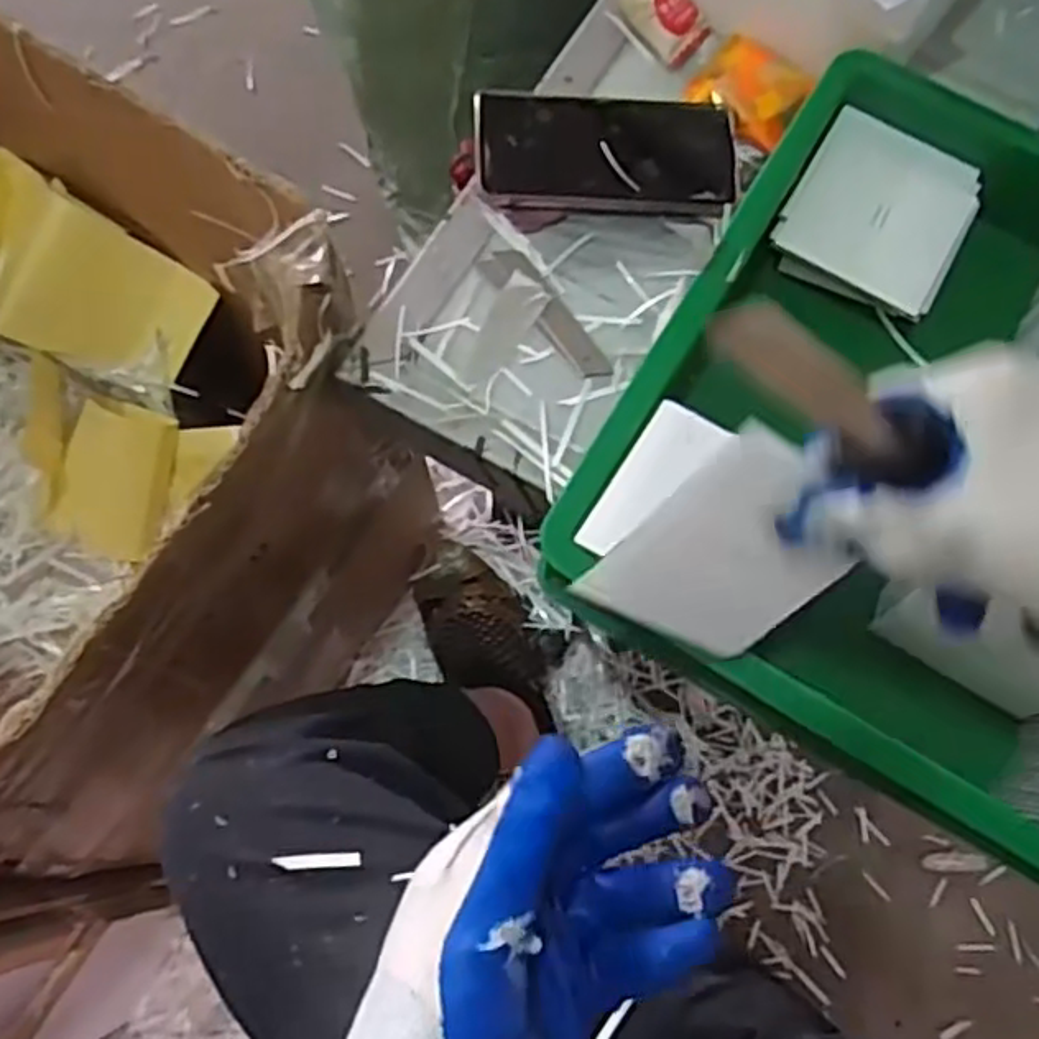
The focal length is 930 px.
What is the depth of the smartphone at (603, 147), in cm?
58.1
